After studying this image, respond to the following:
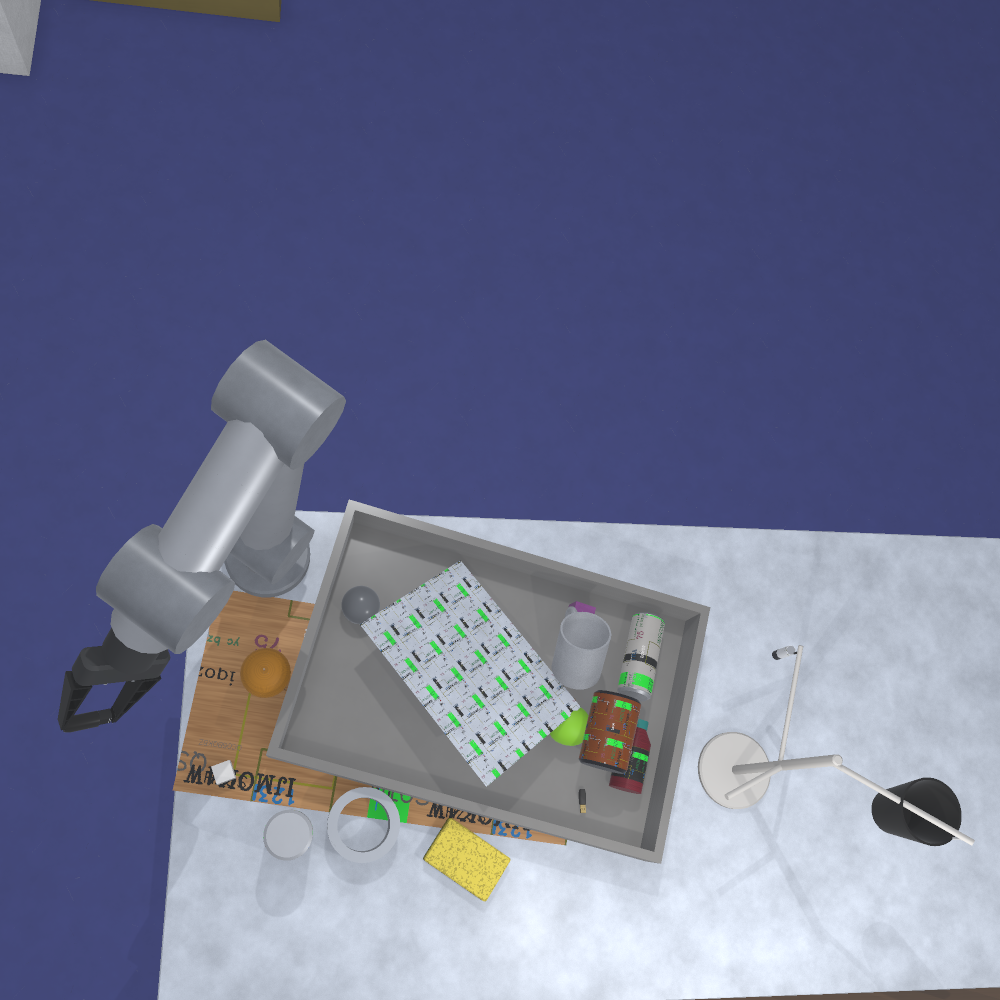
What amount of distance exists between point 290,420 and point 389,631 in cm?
51.2

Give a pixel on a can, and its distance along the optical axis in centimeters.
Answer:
[641,656], 159.1 centimeters

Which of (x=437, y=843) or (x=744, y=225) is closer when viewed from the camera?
(x=437, y=843)

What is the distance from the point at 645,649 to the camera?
62.83 inches

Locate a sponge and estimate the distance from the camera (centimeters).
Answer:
(466, 859), 150.3 centimeters

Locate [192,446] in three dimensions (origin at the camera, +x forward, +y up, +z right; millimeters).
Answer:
(2431, 128, -736)

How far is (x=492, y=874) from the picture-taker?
59.19 inches

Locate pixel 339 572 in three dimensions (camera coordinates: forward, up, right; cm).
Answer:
(161.9, -11.5, -25.6)

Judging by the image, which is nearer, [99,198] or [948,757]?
[948,757]

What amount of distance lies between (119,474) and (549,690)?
1.319 meters

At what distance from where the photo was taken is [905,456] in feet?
9.030

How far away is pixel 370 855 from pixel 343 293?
5.144 ft

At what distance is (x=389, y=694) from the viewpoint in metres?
1.577

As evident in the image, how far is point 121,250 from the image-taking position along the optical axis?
2546mm

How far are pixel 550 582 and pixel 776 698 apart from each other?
422mm

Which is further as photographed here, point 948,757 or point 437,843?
point 948,757

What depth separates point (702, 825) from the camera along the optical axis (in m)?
1.603

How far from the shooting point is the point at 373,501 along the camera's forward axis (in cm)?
246.7

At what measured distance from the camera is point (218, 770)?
4.859 feet
